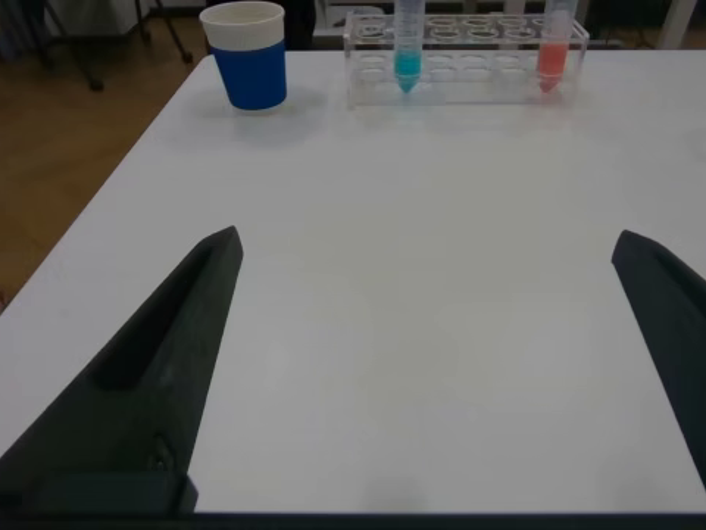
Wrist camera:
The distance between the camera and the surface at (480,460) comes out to 23 cm.
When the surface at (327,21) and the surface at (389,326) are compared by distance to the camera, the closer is the surface at (389,326).
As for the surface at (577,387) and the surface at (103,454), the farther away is the surface at (577,387).
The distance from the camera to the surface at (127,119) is 211 cm.
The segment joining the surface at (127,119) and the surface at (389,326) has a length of 218 cm.
